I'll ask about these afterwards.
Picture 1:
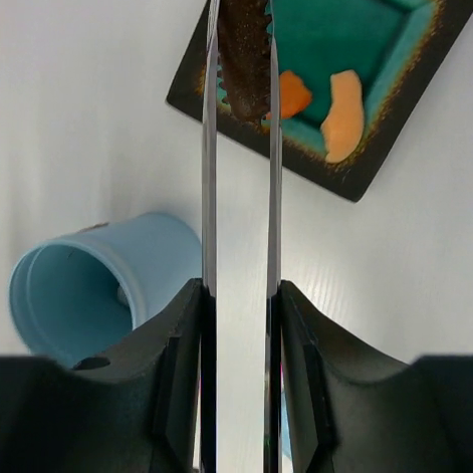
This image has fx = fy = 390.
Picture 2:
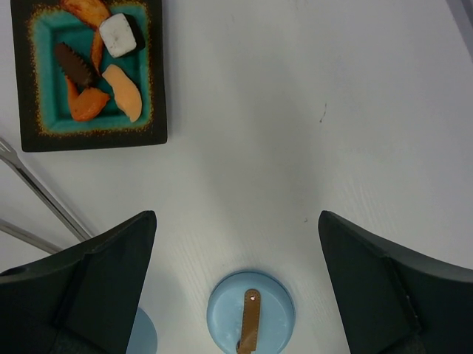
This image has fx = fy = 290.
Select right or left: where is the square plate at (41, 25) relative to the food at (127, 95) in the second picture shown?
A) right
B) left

B

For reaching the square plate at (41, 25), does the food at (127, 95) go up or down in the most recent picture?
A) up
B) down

A

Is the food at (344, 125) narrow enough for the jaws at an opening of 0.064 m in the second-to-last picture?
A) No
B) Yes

B

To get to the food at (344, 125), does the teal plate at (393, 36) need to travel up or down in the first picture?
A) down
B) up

A

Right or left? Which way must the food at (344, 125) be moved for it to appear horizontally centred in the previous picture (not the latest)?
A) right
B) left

B

